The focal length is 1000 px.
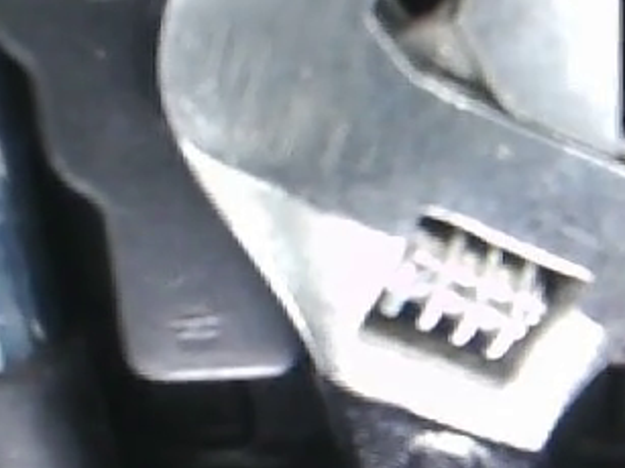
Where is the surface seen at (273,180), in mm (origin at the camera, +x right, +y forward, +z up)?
(-3, 89, 5)

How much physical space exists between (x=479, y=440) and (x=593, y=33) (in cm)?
4.1

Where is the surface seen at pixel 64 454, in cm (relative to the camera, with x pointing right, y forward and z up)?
(-2.7, 11.2, -2.4)

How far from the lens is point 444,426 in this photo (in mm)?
99

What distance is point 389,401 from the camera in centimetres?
9.8

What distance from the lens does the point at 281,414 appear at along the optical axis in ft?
0.396

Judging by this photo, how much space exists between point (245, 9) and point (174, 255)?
0.085 ft

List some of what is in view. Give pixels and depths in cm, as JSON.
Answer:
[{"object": "wrench", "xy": [446, 239], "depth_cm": 9.3}]

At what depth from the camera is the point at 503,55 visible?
0.279 ft

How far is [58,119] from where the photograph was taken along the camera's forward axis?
0.092 m

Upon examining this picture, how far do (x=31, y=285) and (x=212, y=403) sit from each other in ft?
0.088

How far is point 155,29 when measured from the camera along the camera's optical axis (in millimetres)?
88

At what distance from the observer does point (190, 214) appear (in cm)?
9.6

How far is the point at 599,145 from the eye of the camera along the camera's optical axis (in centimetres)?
8.8
